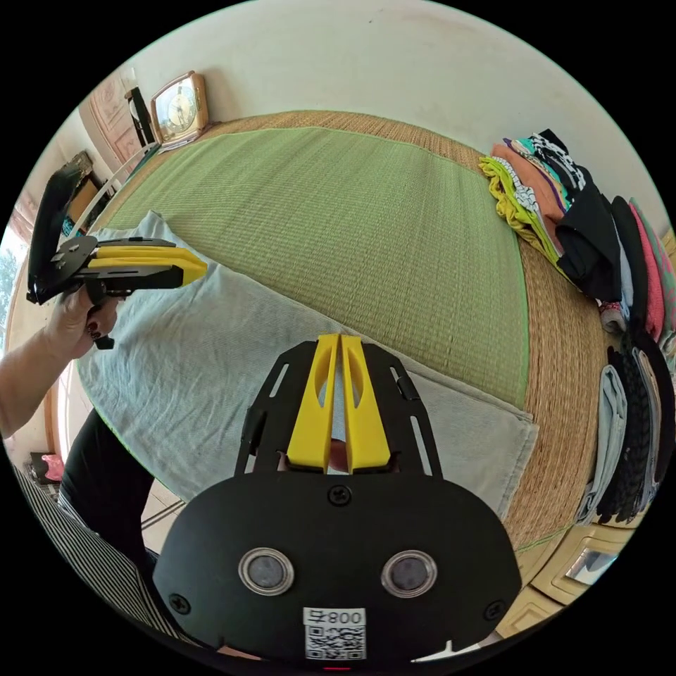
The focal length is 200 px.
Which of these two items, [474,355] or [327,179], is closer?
[474,355]

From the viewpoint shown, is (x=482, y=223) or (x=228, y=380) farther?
(x=482, y=223)

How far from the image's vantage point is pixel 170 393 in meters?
0.172

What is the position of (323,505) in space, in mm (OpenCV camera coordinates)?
(-5, 43, 42)

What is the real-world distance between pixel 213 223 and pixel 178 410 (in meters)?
0.283

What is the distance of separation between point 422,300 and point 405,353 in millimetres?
69

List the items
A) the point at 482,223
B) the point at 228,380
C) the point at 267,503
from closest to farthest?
the point at 267,503
the point at 228,380
the point at 482,223

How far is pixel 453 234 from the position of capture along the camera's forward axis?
24.6 centimetres

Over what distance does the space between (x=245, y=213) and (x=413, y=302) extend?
28.4 centimetres

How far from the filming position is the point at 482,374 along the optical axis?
7.67 inches

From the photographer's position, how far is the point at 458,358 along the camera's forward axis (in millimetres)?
199

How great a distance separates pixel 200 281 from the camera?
8.09 inches

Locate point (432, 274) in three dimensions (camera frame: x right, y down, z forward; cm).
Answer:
(11.7, -8.8, 22.5)

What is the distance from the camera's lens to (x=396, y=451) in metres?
0.061

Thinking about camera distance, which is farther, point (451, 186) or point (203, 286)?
point (451, 186)

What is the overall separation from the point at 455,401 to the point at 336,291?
0.173 m

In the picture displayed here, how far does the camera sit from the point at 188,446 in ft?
0.519

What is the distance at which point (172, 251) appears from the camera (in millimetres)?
141

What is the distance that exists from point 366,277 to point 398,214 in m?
0.130

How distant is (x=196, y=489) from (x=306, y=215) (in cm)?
37.5

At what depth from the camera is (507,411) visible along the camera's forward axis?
171mm

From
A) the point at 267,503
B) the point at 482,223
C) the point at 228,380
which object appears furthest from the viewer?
the point at 482,223

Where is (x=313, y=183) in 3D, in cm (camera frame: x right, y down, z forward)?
(-4.6, -27.2, 26.8)
